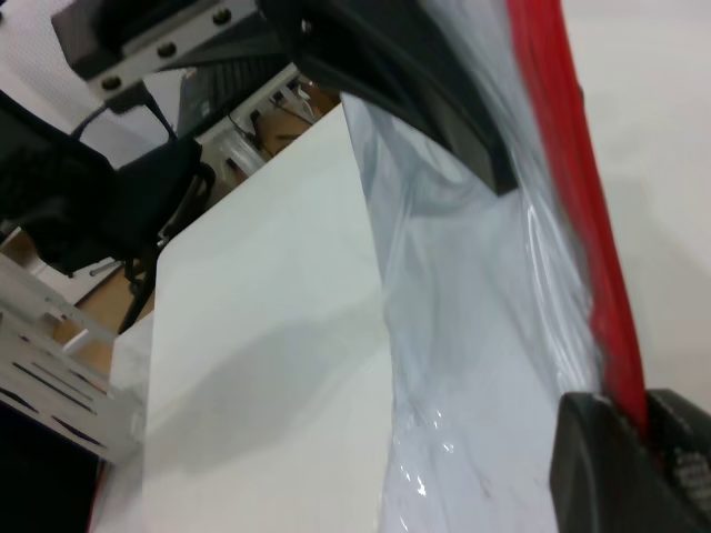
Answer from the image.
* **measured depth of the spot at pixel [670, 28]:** 384 mm.
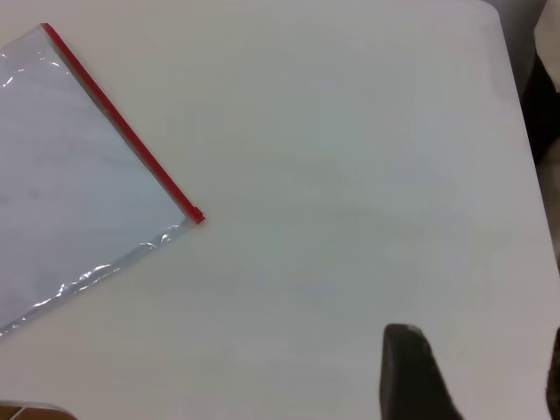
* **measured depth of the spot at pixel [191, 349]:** 445 mm.
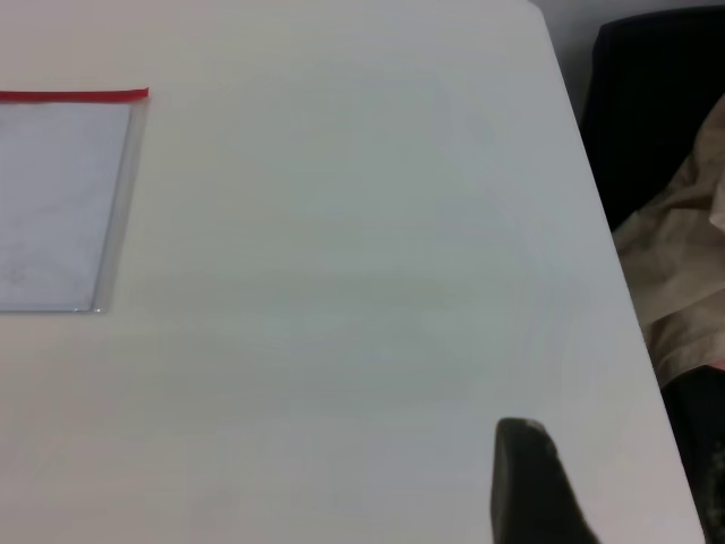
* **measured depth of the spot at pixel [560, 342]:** 504 mm.
